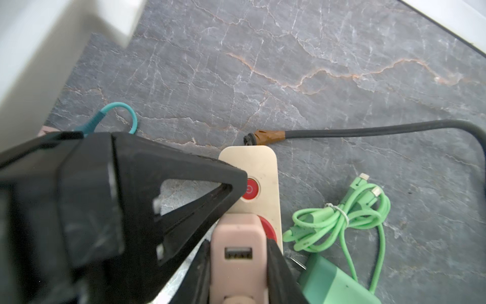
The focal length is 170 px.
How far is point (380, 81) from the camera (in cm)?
18.4
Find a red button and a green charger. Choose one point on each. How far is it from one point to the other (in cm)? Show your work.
Red button: pixel (252, 186), depth ≈ 12.9 cm
Green charger: pixel (328, 286), depth ≈ 12.0 cm
Gap across the image ≈ 8.4 cm
Depth gap = 12.9 − 12.0 = 0.9 cm
Distance = √(gap across the image² + depth gap²) = √(8.4² + 0.9²) = 8.4 cm
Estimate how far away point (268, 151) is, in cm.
13.2
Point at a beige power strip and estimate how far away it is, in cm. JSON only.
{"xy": [255, 158], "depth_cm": 13.1}
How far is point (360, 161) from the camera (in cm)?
16.7
